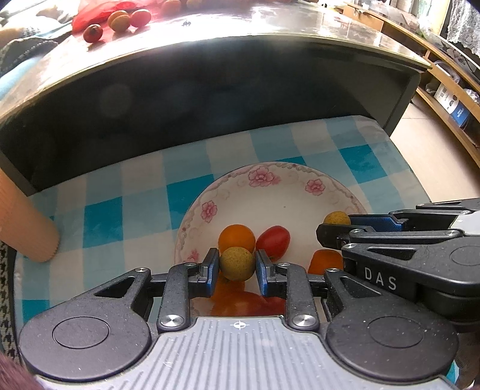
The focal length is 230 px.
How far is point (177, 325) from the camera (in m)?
0.06
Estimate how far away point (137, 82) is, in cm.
17.2
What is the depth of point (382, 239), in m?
0.10
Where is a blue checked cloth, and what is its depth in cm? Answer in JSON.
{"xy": [117, 217], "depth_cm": 22.8}
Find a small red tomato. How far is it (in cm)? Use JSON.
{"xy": [274, 240], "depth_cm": 18.8}
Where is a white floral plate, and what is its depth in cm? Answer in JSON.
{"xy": [294, 196], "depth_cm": 22.8}
